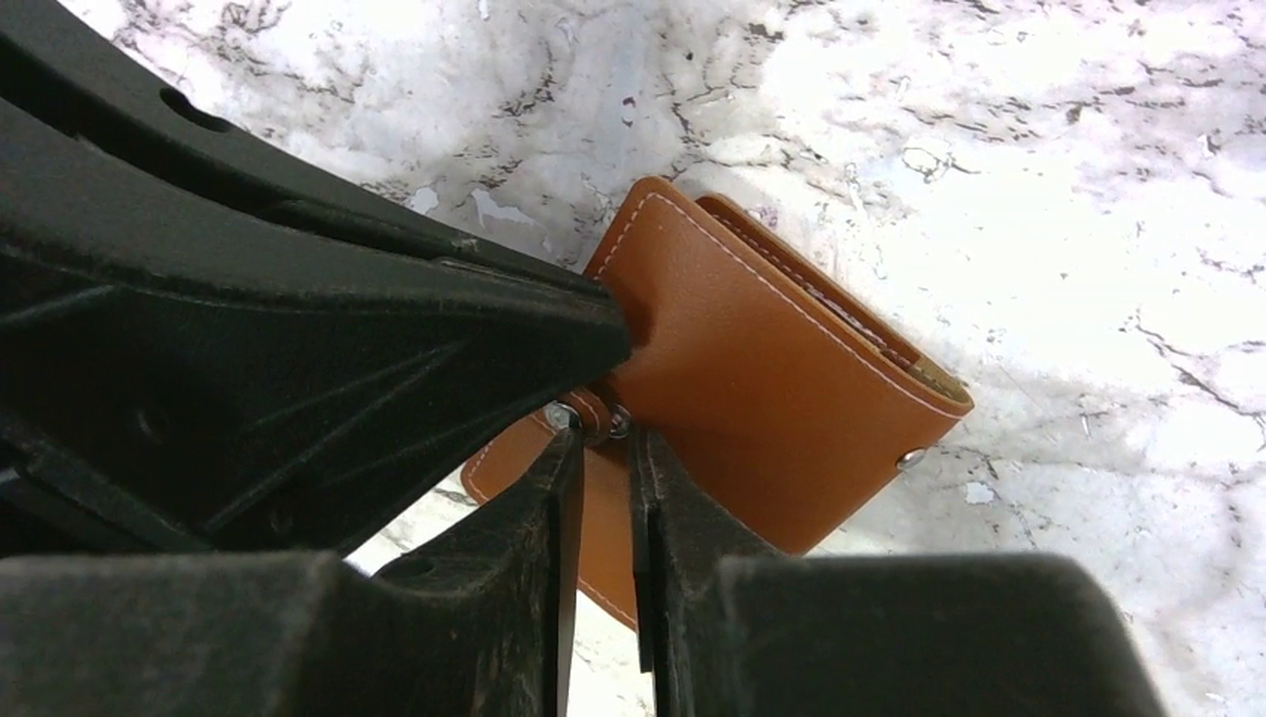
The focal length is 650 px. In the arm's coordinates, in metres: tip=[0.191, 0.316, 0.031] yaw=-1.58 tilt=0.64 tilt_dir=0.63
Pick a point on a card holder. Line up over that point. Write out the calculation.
Card holder: pixel (797, 402)
Going straight down, the gripper lands at: (610, 439)
Error right in the picture ≈ 0.041 m
Error up in the picture ≈ 0.016 m
Picture right, in the arm's axes = (cos(yaw), sin(yaw)) = (cos(-1.58), sin(-1.58)) = (-0.009, -1.000)
Picture up, in the arm's axes = (-sin(yaw), cos(yaw)) = (1.000, -0.009)
Move = error right * picture right + error up * picture up = 0.041 * (-0.009, -1.000) + 0.016 * (1.000, -0.009) = (0.016, -0.041) m
New position = tip + move = (0.191, 0.316) + (0.016, -0.041) = (0.207, 0.275) m
Length of the move = sqrt(0.016^2 + (-0.041)^2) = 0.044 m
Lined up to begin with (within 0.02 m)? 0.044 >= 0.02, so no
